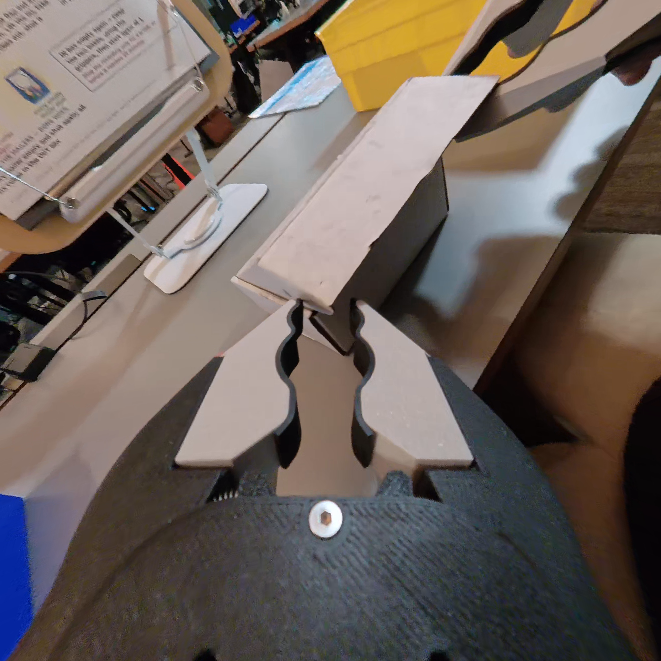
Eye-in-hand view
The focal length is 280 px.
closest between the yellow bin at x=393, y=53 and the instruction sheet at x=107, y=89: instruction sheet
which nearer the wide white panel at x=375, y=182 or the grey table at x=107, y=375: wide white panel
range to pixel x=467, y=289 (centimetres): 19.0
more distant: pixel x=646, y=449 or pixel x=166, y=299: pixel x=166, y=299
lens-to-pixel x=152, y=446 distance (centimetres): 6.7
real distance the wide white panel at x=375, y=182 to the grey table at x=107, y=375 (centimetres): 39.6
